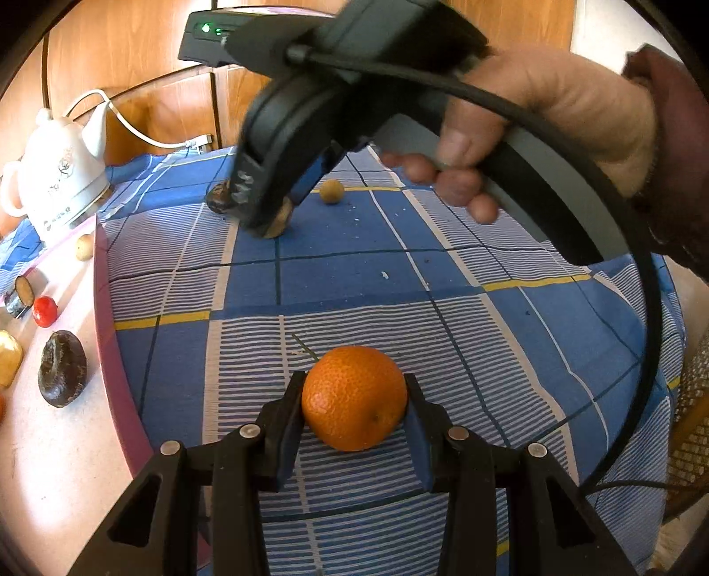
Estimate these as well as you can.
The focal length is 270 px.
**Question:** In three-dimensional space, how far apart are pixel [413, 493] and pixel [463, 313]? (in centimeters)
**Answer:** 11.3 cm

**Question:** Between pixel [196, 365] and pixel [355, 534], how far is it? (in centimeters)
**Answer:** 10.9 cm

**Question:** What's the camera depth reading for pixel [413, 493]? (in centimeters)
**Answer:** 9.1 cm

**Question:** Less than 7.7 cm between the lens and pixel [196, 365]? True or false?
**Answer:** false

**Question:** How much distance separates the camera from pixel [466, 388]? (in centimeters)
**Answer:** 12.7 cm

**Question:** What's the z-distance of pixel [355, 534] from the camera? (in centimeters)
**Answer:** 7.9 cm

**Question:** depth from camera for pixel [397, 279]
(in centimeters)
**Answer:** 17.9 cm

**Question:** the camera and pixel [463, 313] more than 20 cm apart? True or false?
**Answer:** false

